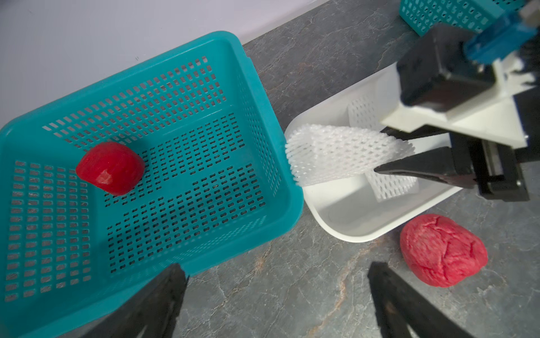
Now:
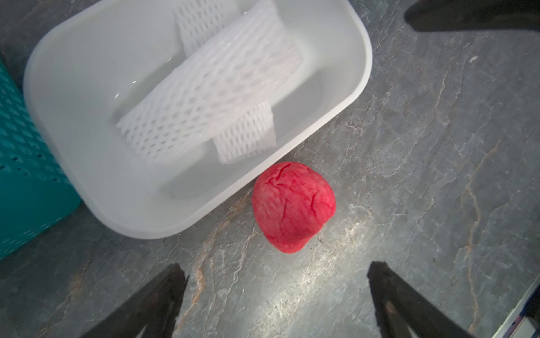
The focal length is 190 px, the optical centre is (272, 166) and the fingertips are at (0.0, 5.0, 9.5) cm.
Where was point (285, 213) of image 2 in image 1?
[448, 251]
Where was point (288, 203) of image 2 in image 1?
[450, 244]
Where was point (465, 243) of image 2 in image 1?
out of view
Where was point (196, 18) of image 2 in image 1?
[362, 107]
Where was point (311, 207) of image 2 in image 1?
[471, 252]
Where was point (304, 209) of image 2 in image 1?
[466, 252]
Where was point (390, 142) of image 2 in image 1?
[524, 219]
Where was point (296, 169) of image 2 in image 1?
[449, 221]
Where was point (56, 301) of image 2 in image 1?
[246, 271]
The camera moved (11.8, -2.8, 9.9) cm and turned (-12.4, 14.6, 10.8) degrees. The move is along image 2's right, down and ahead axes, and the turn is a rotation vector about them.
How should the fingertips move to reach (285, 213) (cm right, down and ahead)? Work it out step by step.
Match in image 1: (448, 251)
Lens distortion: small
With the camera's turn undone = (448, 251) rotated by (12.4, -14.6, -10.8) degrees = (375, 173)
Parallax in x = 375 - 285 = 90 px
Pixels from centre = 375 - 272 = 103 px
Depth = (focal length · move right - pixels from centre · move ahead) / parallax = (190 · 11.8 - 103 · 9.9) / 90 = (2242 - 1019.7) / 90 = 1222.3 / 90 = 13.6 cm
Right of the camera ≈ 1.0 cm
Down from the camera ≈ 3.1 cm
From the fingertips = (right, down, depth) - fingertips = (1.0, 3.1, 13.6) - (0.0, 5.0, 9.5) = (1.0, -1.9, 4.1) cm
If I closed now, would that point be between the fingertips? no
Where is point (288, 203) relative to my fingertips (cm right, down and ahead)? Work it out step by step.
Match in image 1: (450, 244)
Lens distortion: small
With the camera's turn undone = (450, 244) rotated by (12.4, -14.6, -10.8) degrees = (376, 167)
Parallax in x = 376 - 288 = 88 px
Pixels from centre = 376 - 272 = 104 px
Depth = (focal length · move right - pixels from centre · move ahead) / parallax = (190 · 11.8 - 104 · 9.9) / 88 = (2242 - 1029.6) / 88 = 1212.4 / 88 = 13.8 cm
Right of the camera ≈ 1.2 cm
Down from the camera ≈ 2.5 cm
From the fingertips = (right, down, depth) - fingertips = (1.2, 2.5, 13.8) - (0.0, 5.0, 9.5) = (1.2, -2.5, 4.3) cm
If I closed now, would that point be between the fingertips? no
